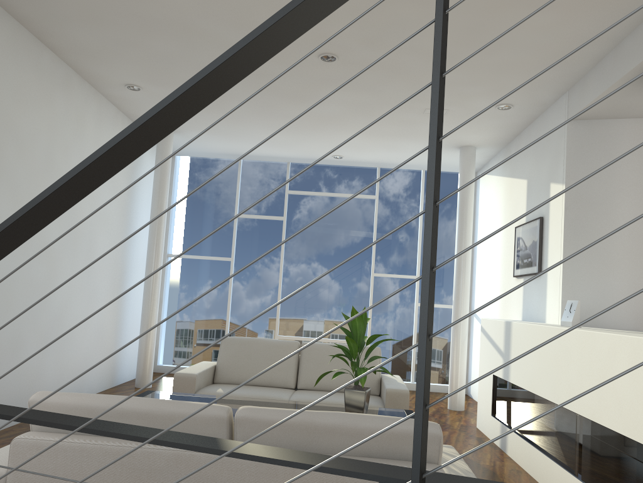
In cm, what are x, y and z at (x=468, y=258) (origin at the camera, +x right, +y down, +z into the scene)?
(133, 2, 507)

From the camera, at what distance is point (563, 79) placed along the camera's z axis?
11.7 ft

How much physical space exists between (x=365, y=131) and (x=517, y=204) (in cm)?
143

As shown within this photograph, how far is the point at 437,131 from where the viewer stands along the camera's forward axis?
0.55 meters

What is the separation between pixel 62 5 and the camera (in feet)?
9.96

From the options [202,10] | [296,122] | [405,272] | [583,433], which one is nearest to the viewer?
[583,433]

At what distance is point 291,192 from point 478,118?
2.43m

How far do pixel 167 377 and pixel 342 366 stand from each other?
234 cm

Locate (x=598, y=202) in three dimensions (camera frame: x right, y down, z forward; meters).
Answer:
(1.79, -0.35, 3.61)

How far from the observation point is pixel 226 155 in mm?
6101

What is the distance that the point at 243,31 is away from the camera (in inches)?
126

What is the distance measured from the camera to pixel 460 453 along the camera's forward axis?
3.50 metres

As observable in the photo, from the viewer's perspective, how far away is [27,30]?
3356 mm

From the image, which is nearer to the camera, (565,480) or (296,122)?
(565,480)

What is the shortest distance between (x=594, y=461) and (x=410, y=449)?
1.23 meters

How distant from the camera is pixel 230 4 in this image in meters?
2.91

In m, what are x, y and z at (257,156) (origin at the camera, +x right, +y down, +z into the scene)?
(-0.69, -1.08, 6.06)

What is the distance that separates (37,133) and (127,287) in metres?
1.98

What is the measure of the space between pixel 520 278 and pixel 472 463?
5.61ft

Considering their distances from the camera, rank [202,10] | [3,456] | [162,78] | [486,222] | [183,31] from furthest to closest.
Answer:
[486,222] → [162,78] → [183,31] → [202,10] → [3,456]

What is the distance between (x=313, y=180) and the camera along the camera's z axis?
6.23 m

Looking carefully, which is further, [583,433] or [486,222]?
[486,222]

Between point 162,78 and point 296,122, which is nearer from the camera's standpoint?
point 162,78
